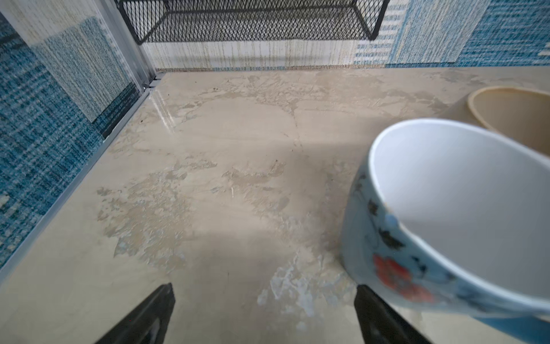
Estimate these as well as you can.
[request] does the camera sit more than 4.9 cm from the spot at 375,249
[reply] Yes
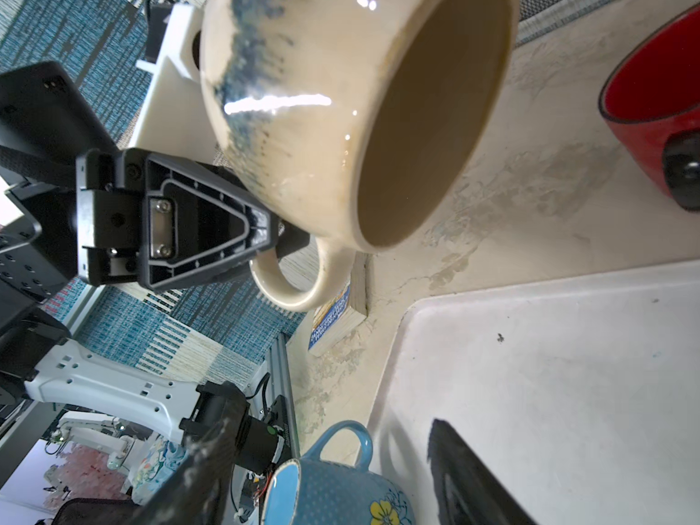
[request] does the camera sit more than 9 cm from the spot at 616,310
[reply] Yes
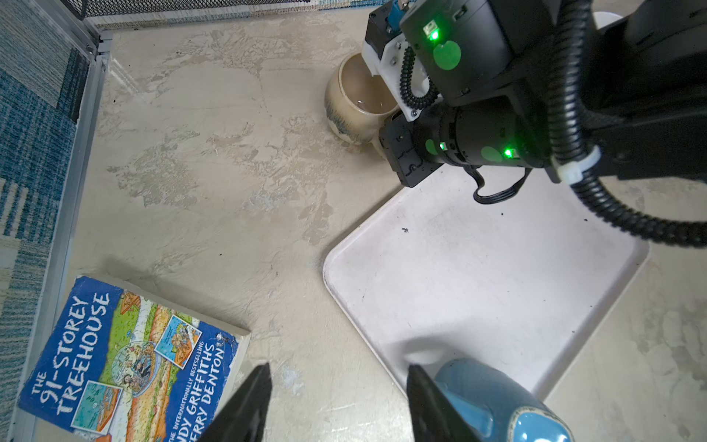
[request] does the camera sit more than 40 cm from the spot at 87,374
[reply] No
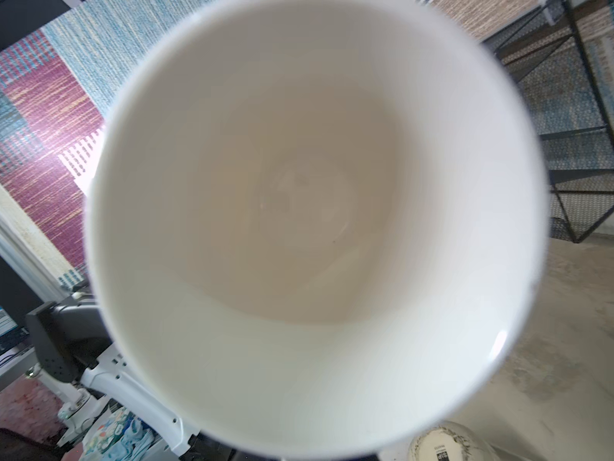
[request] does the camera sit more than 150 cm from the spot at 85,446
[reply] No
